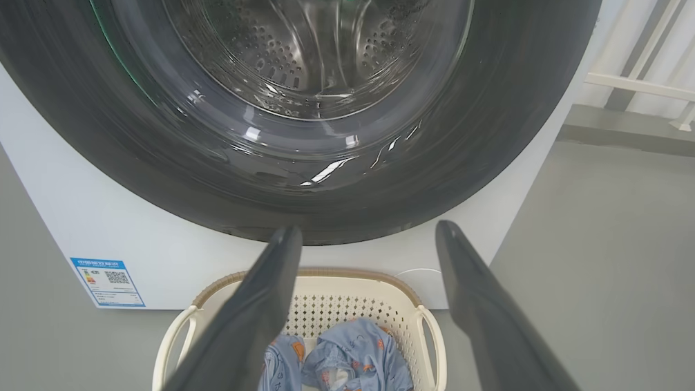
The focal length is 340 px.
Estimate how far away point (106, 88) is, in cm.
27.6
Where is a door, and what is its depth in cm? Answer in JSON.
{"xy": [530, 110], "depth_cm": 30.0}
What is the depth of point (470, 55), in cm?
29.5
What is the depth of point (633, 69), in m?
1.127
